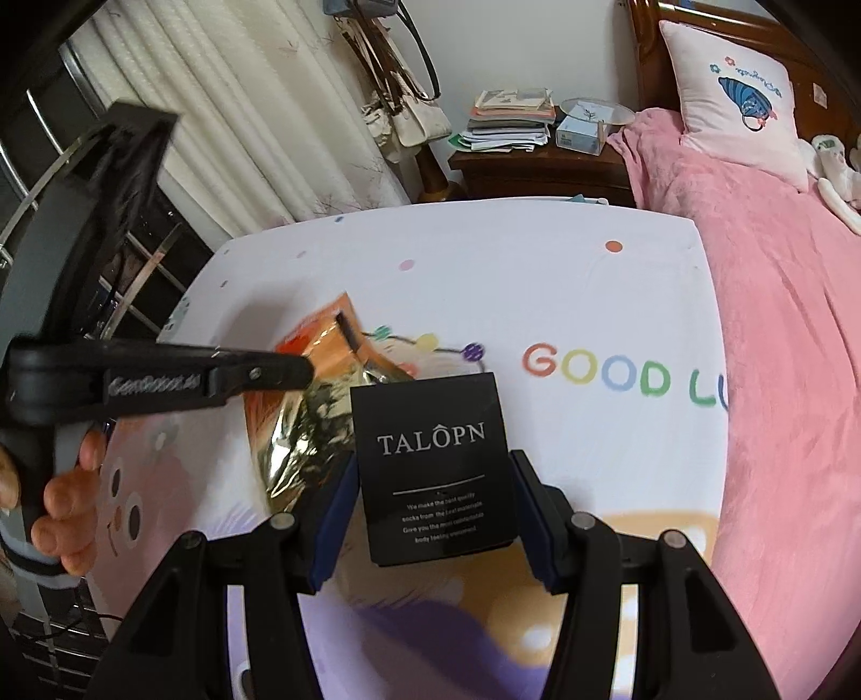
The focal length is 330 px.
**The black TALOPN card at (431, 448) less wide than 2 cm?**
No

